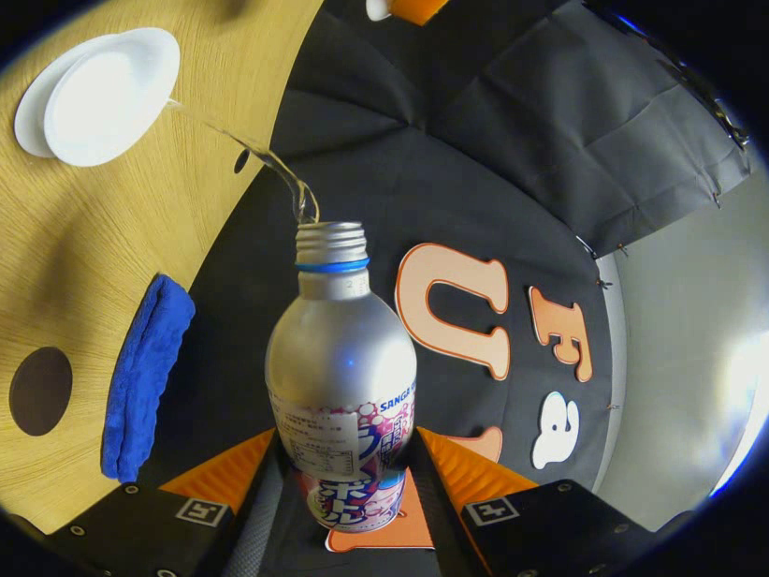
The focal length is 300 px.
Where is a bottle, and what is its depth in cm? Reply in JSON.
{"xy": [340, 363], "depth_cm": 9.1}
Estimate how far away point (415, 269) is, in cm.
52.9
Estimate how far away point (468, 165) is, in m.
0.628
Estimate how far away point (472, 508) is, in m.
0.063
